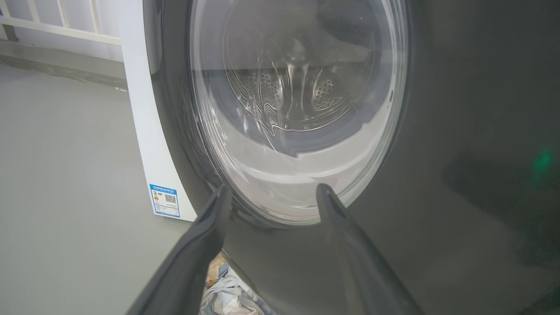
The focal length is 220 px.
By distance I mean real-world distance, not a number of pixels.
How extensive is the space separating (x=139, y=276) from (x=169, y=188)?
0.647 feet

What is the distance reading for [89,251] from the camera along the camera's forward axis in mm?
479

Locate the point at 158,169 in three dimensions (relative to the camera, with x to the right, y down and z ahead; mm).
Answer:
(-272, 39, 489)

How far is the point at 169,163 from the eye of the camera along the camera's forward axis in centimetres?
47.7

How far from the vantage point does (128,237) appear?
1.730 feet

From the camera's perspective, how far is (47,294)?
39.4 cm

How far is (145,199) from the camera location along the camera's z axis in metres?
0.629

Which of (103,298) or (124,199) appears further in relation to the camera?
(124,199)

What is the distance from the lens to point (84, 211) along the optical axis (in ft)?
1.817

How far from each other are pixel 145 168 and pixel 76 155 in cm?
42.6

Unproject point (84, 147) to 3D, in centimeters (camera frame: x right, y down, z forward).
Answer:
(-68.2, -1.7, 74.2)

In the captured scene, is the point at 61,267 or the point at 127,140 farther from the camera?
the point at 127,140

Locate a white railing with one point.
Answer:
(61, 22)

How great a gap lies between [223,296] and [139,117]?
377 mm

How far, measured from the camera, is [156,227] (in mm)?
565

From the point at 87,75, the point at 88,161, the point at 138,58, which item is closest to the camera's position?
the point at 138,58

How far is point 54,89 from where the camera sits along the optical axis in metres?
0.942

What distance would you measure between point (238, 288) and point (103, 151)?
27.18 inches
